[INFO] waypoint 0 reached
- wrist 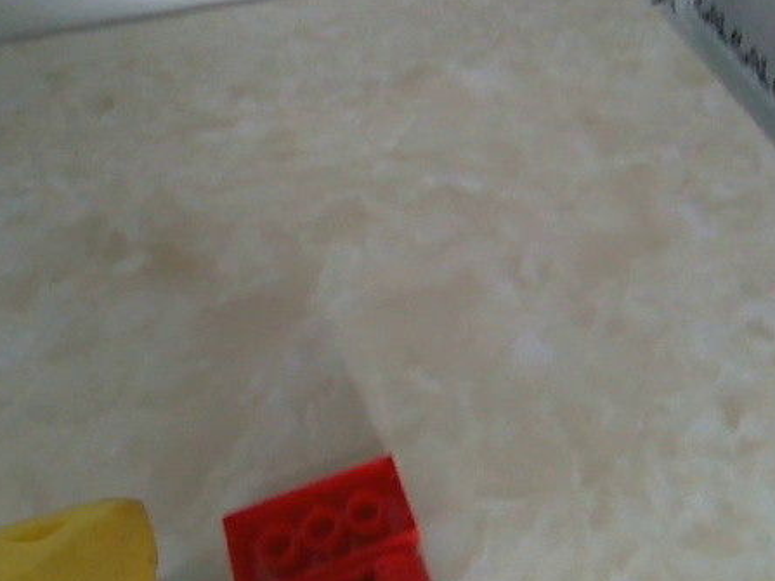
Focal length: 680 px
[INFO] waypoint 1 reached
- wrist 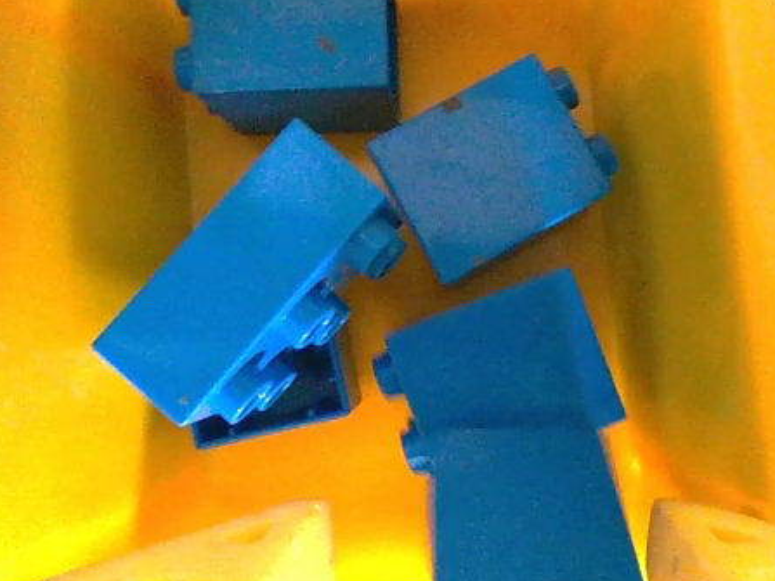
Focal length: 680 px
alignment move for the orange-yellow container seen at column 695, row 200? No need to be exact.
Right by 31 mm, then up by 38 mm
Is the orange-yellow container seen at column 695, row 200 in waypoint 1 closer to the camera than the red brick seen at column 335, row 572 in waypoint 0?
Yes
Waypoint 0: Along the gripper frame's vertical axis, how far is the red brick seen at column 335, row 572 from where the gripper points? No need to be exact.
Down by 120 mm
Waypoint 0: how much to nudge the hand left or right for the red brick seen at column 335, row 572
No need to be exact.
Left by 52 mm
